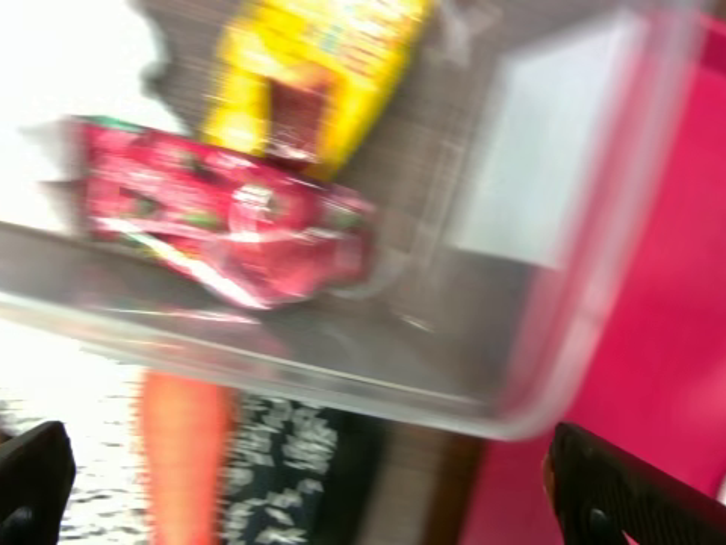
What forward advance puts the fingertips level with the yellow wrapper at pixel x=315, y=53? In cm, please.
Estimated 12.1cm.
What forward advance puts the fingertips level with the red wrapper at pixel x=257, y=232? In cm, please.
Estimated 9.7cm.
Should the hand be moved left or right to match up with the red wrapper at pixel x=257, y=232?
For the red wrapper at pixel x=257, y=232, it's left.
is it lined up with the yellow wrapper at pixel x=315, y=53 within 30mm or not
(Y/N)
N
